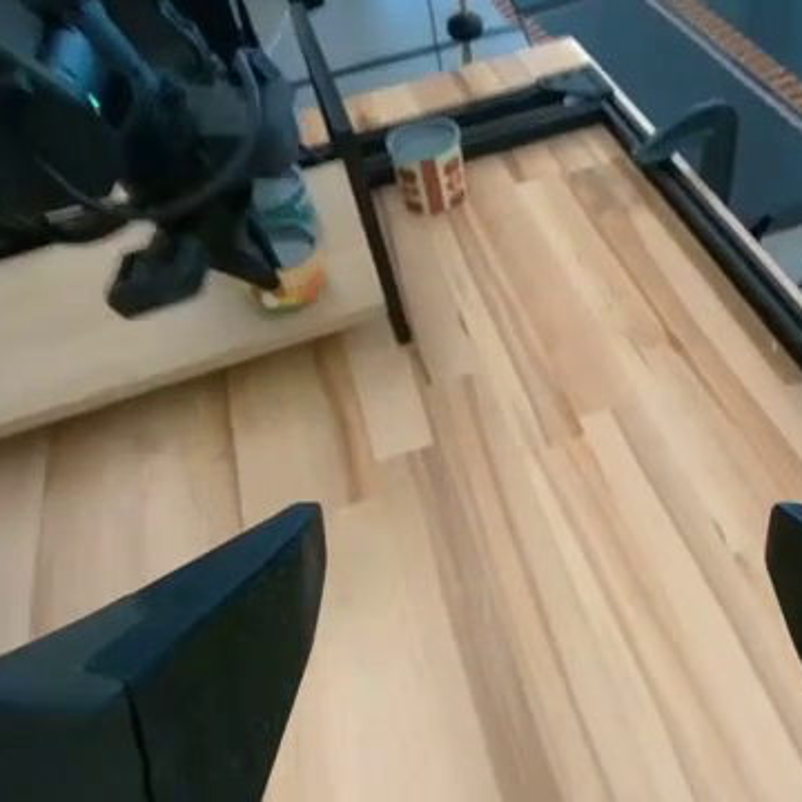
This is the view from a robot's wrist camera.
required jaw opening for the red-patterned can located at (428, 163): 5.7 cm
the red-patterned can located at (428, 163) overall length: 8.1 cm
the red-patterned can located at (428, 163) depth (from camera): 61.6 cm
